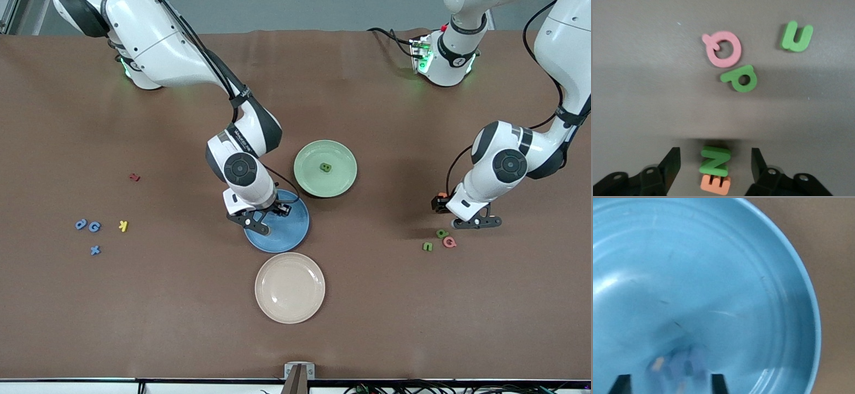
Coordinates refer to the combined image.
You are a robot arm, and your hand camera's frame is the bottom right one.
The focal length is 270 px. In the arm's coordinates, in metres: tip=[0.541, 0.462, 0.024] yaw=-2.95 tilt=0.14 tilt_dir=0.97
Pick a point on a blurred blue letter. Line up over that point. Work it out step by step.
Blurred blue letter: pixel (676, 374)
Going straight down, the gripper lands at: (675, 370)
Error right in the picture ≈ 0.000 m
Error up in the picture ≈ -0.004 m
Picture right, in the arm's axes = (cos(yaw), sin(yaw)) = (cos(-2.95), sin(-2.95)) = (-0.982, -0.190)
Picture up, in the arm's axes = (-sin(yaw), cos(yaw)) = (0.190, -0.982)
Move = error right × picture right + error up × picture up = 0.000 × (-0.982, -0.190) + (-0.004) × (0.190, -0.982) = (-0.001, 0.004) m
New position = tip + move = (0.541, 0.462) + (-0.001, 0.004) = (0.540, 0.466) m
Distance to move = √((-0.001)² + 0.004²) = 0.004 m
Lined up before the move (within 0.02 m)? 0.004 < 0.02, so yes
